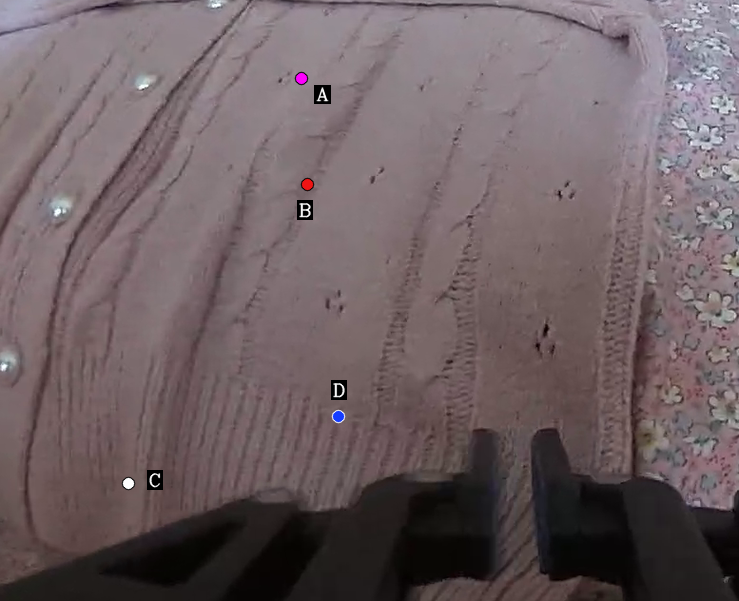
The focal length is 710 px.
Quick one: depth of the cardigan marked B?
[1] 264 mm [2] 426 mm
1
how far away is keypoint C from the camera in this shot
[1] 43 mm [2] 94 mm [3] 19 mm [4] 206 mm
4
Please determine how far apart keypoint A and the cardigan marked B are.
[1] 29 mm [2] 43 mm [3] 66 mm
3
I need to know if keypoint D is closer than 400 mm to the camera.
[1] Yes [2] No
1
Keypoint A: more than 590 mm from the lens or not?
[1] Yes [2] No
2
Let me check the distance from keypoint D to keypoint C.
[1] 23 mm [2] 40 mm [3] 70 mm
3
